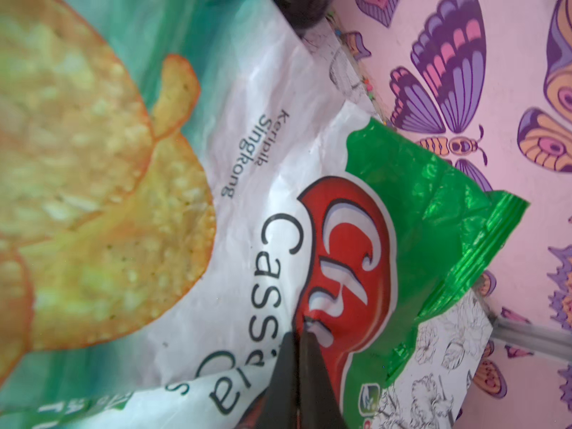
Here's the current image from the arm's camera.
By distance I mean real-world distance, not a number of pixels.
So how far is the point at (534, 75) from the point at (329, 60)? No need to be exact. Approx. 25 centimeters.
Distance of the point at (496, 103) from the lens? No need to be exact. Approx. 30 centimeters.
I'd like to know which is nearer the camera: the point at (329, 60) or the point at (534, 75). The point at (534, 75).
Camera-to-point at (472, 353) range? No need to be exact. Approx. 43 centimeters.
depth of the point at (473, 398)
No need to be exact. Approx. 45 centimeters.
